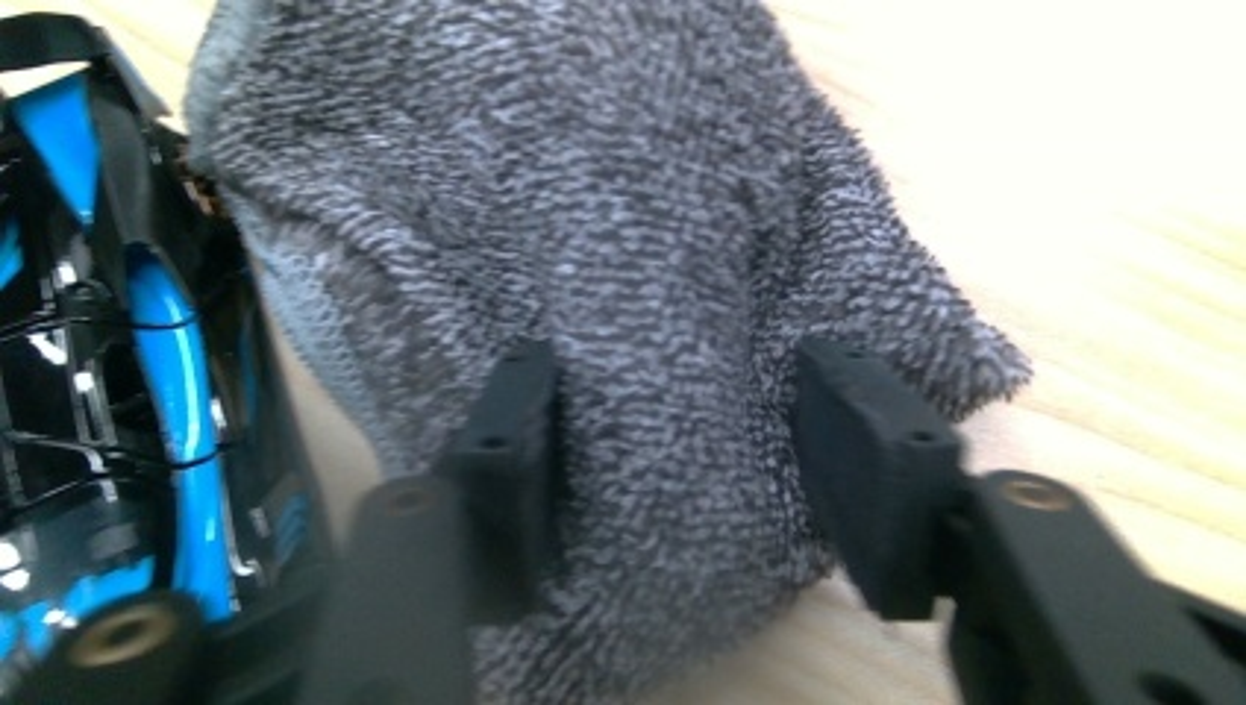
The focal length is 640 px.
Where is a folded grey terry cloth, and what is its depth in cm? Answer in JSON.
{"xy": [618, 221], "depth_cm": 9.2}
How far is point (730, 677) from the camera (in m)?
0.089
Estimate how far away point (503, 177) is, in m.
0.094
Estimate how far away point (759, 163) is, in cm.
9.9
